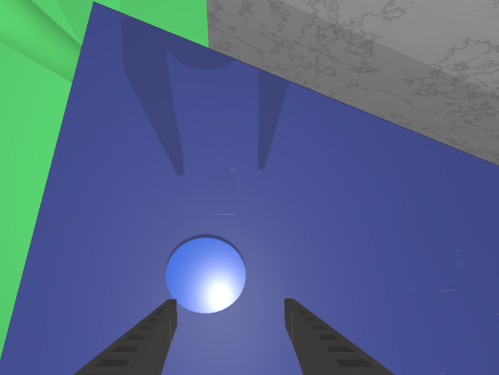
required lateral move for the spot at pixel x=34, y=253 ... left
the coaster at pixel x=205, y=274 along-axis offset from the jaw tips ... 10 centimeters
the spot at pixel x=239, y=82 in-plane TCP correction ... right by 1 centimeter, up by 17 centimeters
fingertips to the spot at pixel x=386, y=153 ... right by 16 centimeters, up by 11 centimeters, forward by 11 centimeters
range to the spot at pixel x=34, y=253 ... 23 centimeters
